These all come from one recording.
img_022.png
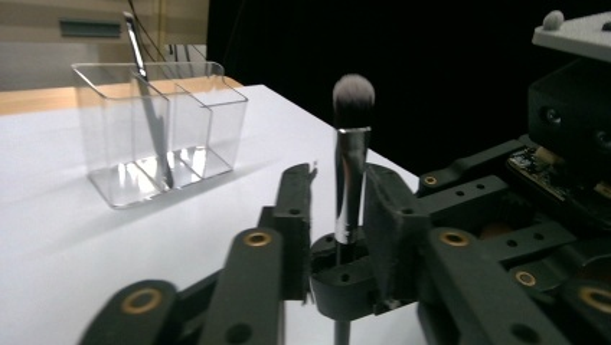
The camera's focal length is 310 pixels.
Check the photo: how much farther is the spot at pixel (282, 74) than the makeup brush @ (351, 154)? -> 1.176 meters.
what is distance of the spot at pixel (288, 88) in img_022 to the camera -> 1.265 meters.
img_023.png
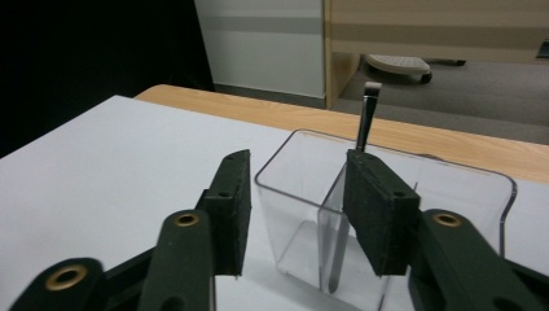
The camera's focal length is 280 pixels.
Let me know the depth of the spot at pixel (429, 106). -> 1.440 meters.
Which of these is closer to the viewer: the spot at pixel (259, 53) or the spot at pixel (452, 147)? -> The spot at pixel (452, 147).
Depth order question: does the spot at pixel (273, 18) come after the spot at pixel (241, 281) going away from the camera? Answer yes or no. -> Yes.
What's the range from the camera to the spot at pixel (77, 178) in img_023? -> 0.356 meters.
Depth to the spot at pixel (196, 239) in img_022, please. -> 0.257 meters.
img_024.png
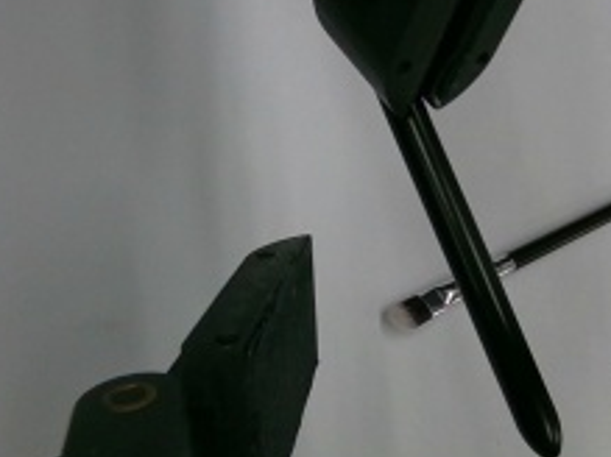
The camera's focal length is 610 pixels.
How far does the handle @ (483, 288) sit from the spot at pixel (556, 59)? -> 0.180 meters.
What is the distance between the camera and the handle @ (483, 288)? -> 0.103 meters.
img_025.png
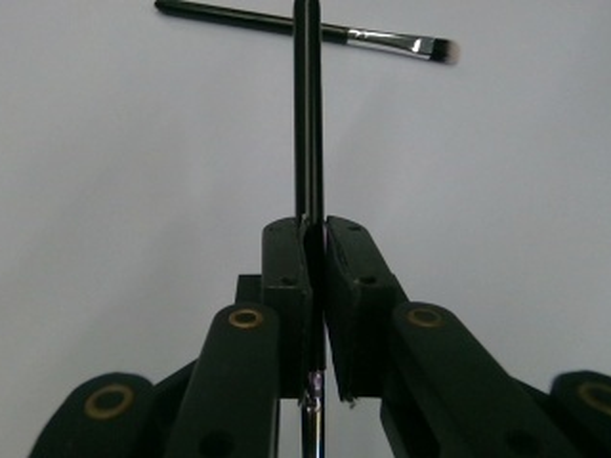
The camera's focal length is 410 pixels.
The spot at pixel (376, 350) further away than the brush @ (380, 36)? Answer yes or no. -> No.
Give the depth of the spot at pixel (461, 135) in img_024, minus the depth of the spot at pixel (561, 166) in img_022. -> 0.086 meters.
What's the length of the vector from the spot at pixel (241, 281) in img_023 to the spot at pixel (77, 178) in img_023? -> 0.270 meters.
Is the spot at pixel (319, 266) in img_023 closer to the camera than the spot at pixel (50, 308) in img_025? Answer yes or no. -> No.
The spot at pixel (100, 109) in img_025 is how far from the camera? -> 0.189 meters.
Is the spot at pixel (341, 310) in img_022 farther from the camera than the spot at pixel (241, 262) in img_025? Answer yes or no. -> No.
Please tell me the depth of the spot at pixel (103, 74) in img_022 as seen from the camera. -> 0.242 meters.
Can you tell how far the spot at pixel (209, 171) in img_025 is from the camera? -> 0.181 meters.
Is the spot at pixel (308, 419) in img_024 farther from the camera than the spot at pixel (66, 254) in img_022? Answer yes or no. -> No.
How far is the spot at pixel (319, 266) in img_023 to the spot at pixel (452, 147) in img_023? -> 0.259 meters.
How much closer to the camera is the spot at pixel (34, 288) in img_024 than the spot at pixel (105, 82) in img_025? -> 0.029 meters.
